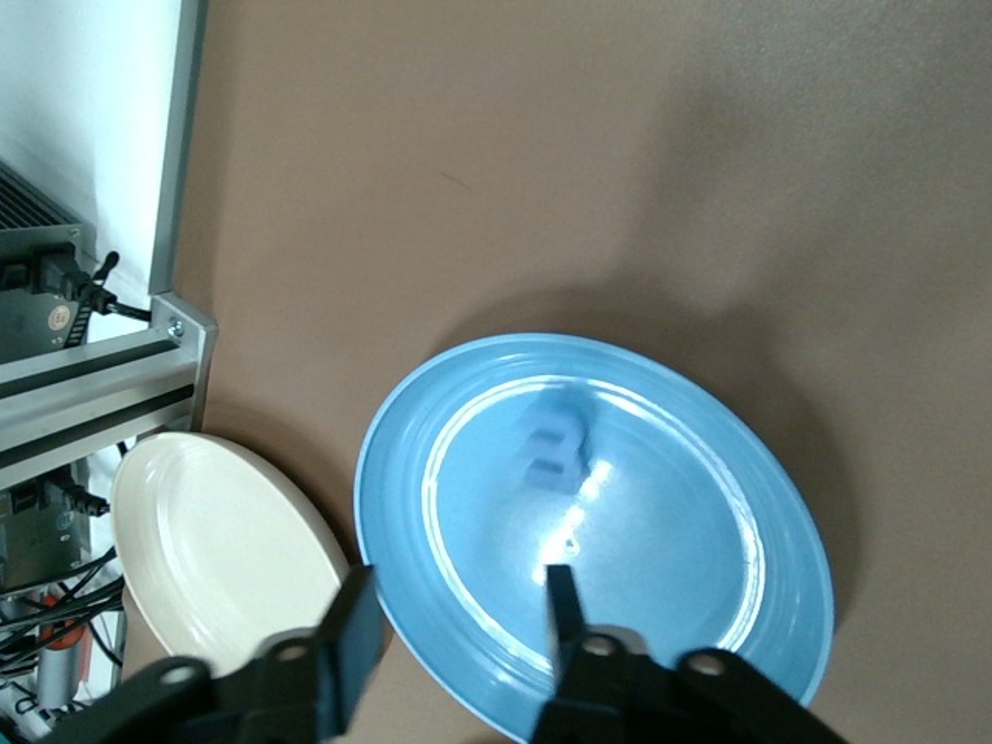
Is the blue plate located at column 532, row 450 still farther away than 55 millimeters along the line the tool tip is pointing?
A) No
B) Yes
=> B
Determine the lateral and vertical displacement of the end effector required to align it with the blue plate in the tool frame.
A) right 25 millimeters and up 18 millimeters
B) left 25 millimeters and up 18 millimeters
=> A
